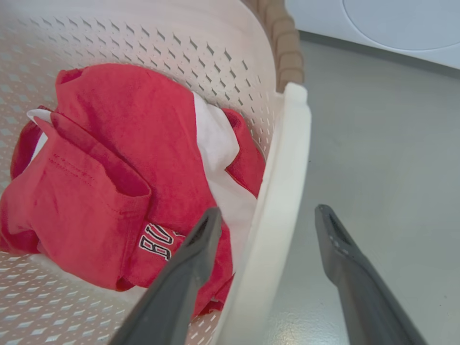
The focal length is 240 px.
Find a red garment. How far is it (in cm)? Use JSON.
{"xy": [105, 202], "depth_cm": 15.8}
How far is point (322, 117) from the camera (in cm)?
23.7
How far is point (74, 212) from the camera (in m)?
0.163
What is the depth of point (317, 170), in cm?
23.4
